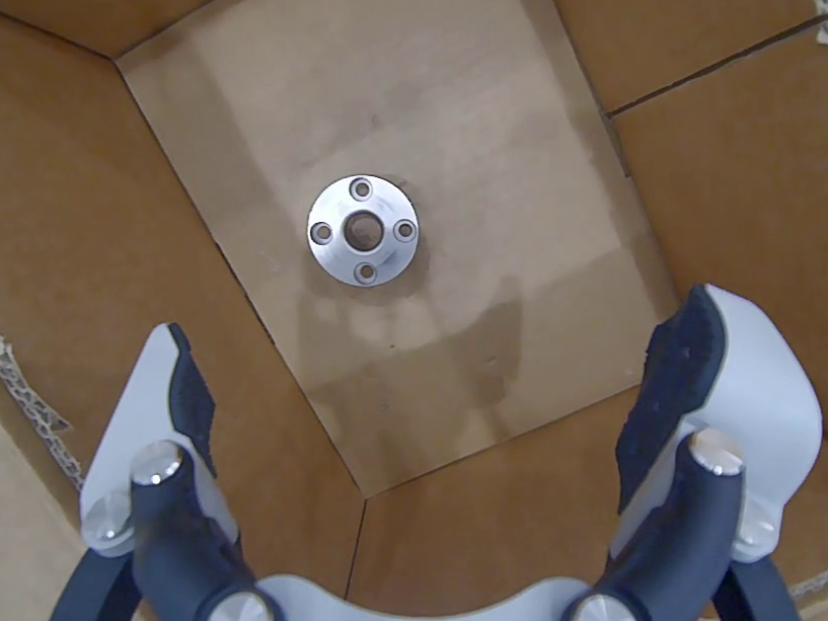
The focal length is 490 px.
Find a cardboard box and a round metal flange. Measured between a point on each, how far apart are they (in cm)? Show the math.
Cardboard box: at (642, 40), depth ≈ 18.5 cm
Round metal flange: at (362, 226), depth ≈ 24.8 cm
Offset in the image plane ≈ 13.7 cm
Depth offset = 24.8 - 18.5 = 6.3 cm
Straight-line distance = sqrt(offset in the image plane^2 + depth offset^2) = sqrt(13.7^2 + 6.3^2) = 15.1 cm
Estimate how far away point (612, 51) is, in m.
0.212
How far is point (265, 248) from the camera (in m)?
0.269
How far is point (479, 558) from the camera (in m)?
0.217
